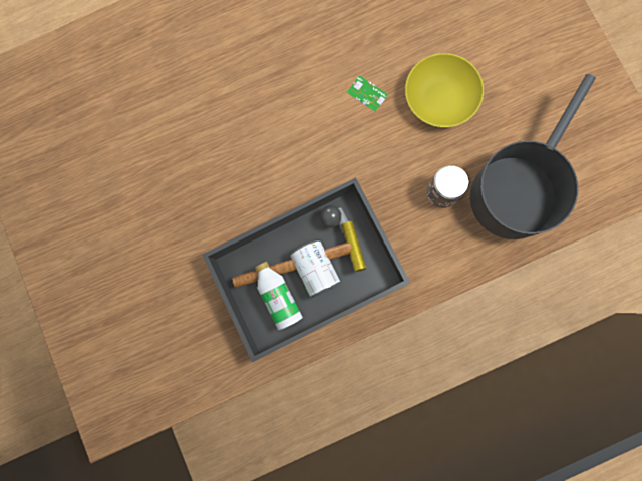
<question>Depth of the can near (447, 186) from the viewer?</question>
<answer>~1.12 m.</answer>
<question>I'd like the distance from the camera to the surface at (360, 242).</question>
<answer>~1.22 m.</answer>
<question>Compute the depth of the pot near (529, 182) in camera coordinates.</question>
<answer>~1.22 m.</answer>
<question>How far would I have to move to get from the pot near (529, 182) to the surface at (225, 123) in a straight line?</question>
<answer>~0.73 m.</answer>
